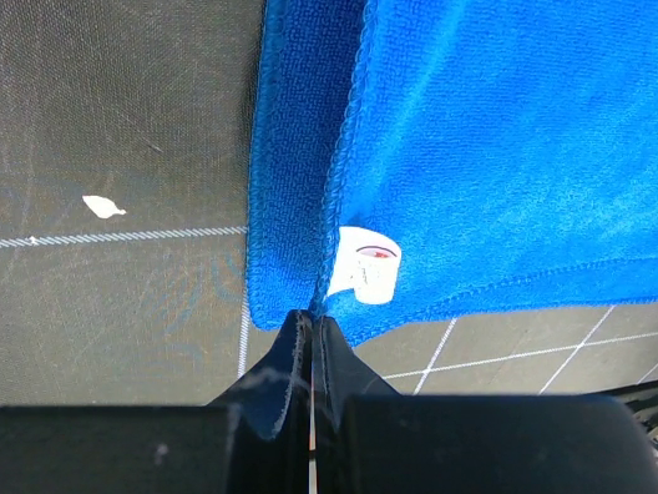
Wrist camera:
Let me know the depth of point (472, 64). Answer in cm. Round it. 14 centimeters
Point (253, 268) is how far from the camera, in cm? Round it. 18 centimeters
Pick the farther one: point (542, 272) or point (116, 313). point (542, 272)
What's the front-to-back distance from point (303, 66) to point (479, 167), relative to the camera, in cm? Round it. 4 centimeters
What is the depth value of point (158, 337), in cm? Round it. 19 centimeters
